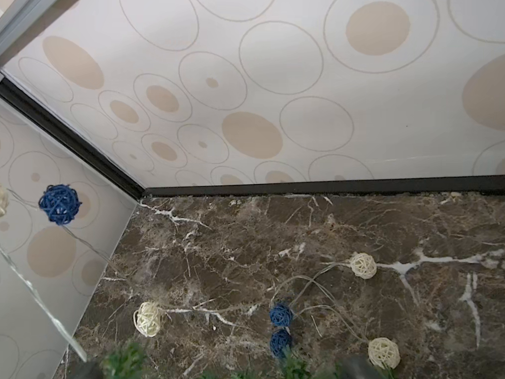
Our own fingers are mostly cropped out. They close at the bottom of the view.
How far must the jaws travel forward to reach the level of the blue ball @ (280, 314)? 27.0 centimeters.
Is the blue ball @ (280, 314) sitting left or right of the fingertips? Right, judging by the image.
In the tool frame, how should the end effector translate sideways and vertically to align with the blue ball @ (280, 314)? It's 7.8 centimeters to the right and 26.0 centimeters down in the gripper's frame.
